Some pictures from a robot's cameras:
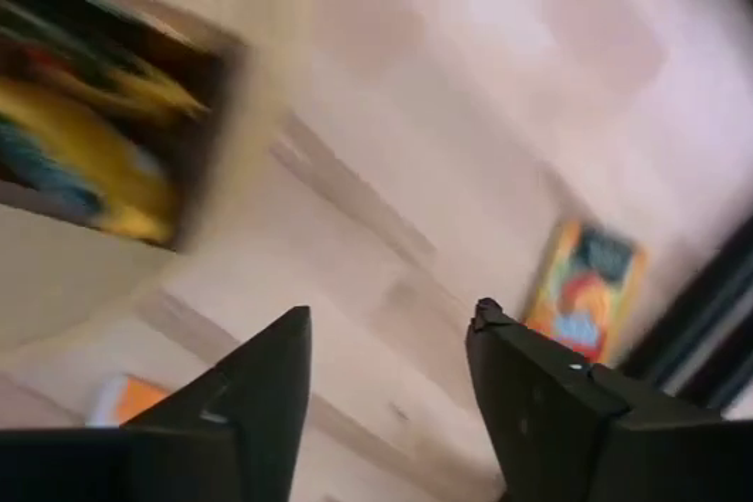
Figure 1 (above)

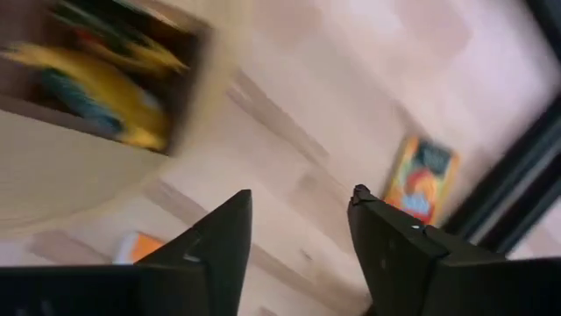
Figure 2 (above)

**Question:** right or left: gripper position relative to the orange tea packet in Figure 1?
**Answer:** left

